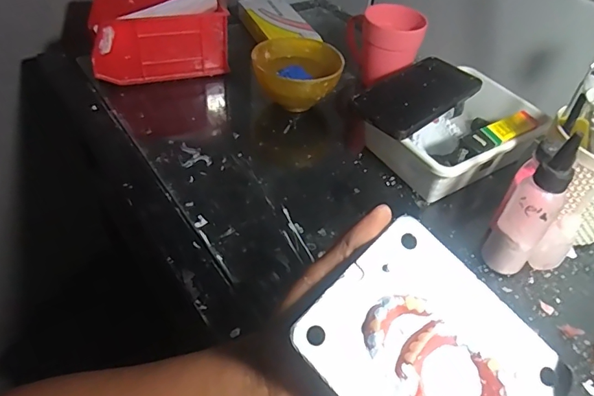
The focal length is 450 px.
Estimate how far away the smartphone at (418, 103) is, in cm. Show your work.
Opposite edges: (353, 105), (482, 83)
Real span across the line of sight: about 14.6 cm
Span in the image = sqrt((482 - 353)^2 + (105 - 83)^2) = 131 px
Depth = focal length * real span / span in the image = 450 * 14.6 / 131 = 50.2 cm
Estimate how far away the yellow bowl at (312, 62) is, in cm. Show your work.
Opposite edges: (251, 65), (344, 65)
Real span across the line of sight: about 11.7 cm
Span in the image = 344 - 251 = 93 px
Depth = focal length * real span / span in the image = 450 * 11.7 / 93 = 56.6 cm
